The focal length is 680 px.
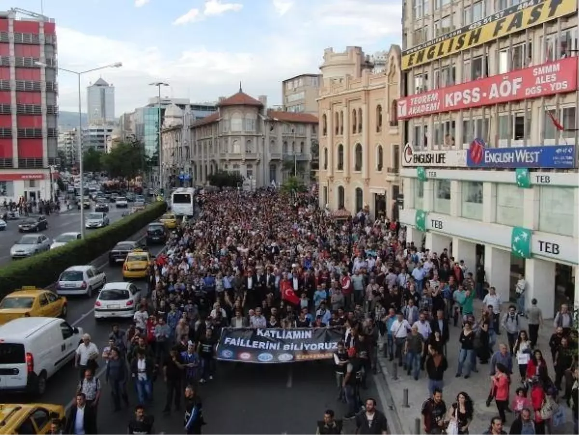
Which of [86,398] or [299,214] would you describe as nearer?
[86,398]

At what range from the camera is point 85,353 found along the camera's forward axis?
47.1ft

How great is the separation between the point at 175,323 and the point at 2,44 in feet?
243

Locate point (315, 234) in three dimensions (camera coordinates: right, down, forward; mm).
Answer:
(1369, 892, 35156)

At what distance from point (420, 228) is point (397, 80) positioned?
17079 millimetres

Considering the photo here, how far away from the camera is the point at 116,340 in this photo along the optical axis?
14.3 m

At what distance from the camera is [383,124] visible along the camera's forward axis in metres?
48.8

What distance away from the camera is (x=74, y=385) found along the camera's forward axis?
1562 cm

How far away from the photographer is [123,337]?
53.5 ft

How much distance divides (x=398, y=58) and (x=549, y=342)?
31671mm

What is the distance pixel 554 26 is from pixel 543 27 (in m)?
0.37

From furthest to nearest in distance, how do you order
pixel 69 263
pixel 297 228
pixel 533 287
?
pixel 297 228, pixel 69 263, pixel 533 287

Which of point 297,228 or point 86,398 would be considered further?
point 297,228

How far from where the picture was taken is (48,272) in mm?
27672

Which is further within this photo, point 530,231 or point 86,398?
point 530,231

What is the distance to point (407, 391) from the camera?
46.4 feet

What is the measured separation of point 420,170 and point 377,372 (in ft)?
57.3

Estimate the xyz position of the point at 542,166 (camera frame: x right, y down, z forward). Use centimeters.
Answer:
(847, -171, 2264)

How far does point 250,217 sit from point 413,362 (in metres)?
29.7

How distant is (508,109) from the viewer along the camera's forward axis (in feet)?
83.3

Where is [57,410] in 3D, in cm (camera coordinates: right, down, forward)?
(-399, 331, 1159)

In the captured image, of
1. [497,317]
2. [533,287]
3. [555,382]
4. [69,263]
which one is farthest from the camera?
[69,263]

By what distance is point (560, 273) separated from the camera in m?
23.9
